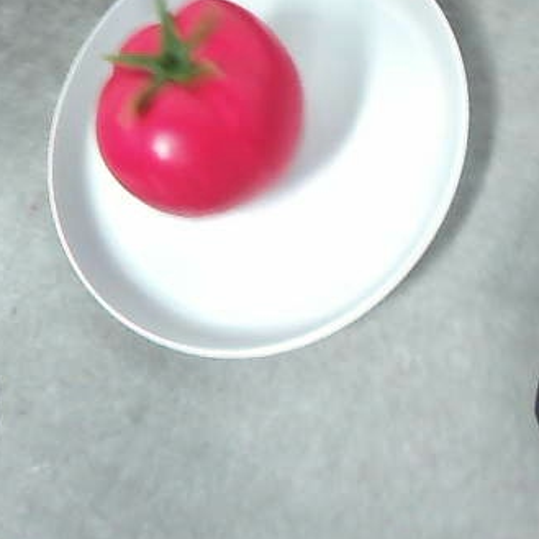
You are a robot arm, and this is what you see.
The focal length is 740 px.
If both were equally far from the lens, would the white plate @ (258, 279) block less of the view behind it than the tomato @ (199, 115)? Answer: No
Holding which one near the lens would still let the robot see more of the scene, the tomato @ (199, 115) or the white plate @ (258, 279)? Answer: The tomato
